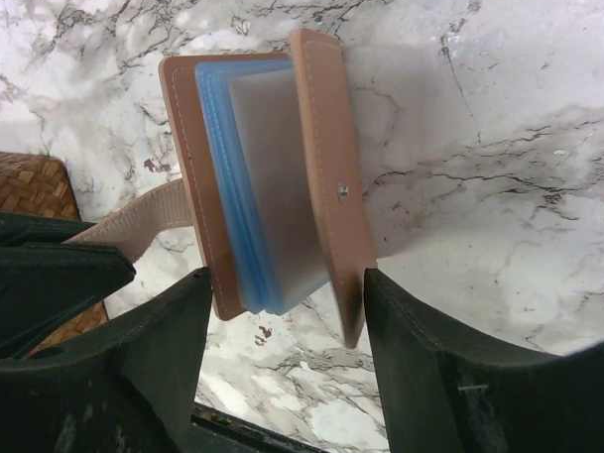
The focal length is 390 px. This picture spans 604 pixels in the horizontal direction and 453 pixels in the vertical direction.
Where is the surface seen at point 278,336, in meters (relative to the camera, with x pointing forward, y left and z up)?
(0.256, 0.016, -0.073)

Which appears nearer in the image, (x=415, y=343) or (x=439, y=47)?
(x=415, y=343)

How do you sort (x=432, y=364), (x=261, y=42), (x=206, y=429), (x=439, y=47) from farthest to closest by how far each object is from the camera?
(x=206, y=429), (x=261, y=42), (x=439, y=47), (x=432, y=364)

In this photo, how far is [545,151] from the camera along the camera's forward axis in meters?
0.15

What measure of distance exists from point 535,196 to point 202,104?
0.432 ft

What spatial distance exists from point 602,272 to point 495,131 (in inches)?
2.73

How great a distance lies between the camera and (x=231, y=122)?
0.13 meters

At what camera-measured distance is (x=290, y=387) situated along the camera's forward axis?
0.882 ft

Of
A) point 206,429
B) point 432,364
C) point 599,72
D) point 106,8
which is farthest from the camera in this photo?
point 206,429

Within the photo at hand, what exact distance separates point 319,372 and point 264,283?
4.94 inches

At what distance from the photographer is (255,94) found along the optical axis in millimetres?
137

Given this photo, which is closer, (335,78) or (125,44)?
(335,78)

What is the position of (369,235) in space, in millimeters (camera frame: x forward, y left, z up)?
(182, -31, -4)

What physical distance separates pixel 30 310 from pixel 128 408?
0.07 m

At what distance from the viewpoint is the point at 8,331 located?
12.4 centimetres

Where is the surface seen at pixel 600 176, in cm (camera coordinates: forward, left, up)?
(14.1, -10.9, 1.8)

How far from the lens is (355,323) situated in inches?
5.54

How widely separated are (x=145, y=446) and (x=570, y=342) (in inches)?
6.73

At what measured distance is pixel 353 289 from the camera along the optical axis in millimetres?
141

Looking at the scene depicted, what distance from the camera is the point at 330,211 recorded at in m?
0.12

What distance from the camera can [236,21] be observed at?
191mm

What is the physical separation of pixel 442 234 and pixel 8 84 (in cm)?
35.1
